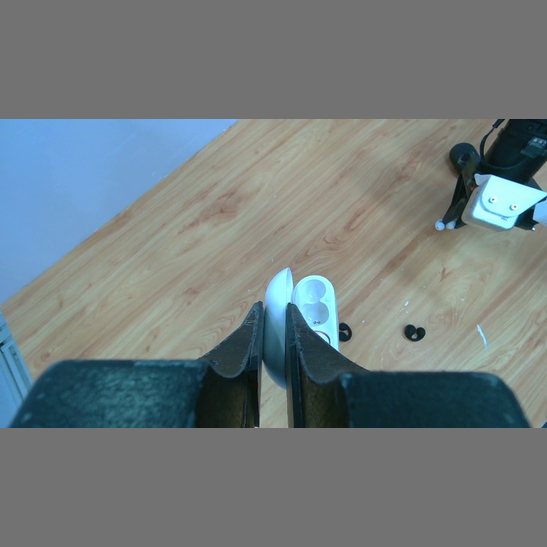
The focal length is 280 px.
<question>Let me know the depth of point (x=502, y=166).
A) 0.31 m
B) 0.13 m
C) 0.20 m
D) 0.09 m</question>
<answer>A</answer>
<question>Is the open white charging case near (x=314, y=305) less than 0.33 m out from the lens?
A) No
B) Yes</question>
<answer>B</answer>
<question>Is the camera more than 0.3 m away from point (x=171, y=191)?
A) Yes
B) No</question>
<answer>A</answer>
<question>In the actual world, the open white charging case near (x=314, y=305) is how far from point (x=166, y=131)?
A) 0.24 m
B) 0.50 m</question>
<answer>B</answer>
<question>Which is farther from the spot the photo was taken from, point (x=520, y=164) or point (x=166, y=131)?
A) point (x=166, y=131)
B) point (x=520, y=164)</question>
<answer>A</answer>
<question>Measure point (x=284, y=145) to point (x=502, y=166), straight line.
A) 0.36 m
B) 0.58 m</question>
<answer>A</answer>
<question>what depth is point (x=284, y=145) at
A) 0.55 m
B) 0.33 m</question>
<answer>A</answer>
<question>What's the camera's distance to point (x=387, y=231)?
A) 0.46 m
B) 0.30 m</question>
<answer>A</answer>
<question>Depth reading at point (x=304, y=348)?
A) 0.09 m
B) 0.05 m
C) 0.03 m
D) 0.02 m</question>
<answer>A</answer>
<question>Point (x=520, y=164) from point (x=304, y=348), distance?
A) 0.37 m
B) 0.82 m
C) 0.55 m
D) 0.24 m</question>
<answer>A</answer>
